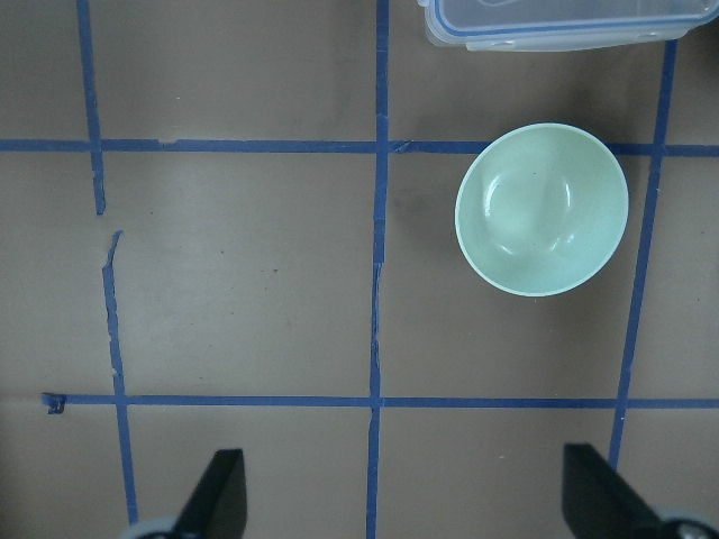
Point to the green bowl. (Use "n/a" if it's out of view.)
(542,211)

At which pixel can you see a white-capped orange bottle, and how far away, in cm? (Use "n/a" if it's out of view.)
n/a

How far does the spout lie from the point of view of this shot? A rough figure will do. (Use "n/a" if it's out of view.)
n/a

